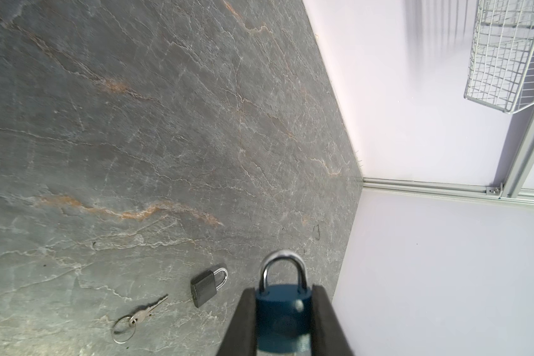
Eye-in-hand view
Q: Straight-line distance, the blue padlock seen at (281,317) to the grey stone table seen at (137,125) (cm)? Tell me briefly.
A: The distance is about 21.3cm.
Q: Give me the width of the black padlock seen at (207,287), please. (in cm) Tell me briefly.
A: About 3.7cm, judging by the image.
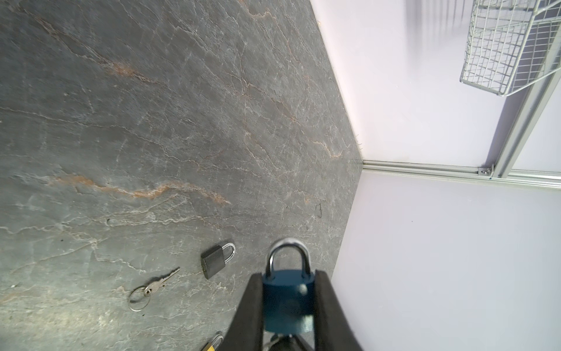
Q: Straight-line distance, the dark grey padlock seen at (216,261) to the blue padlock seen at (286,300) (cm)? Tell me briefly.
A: The distance is about 22.7cm.
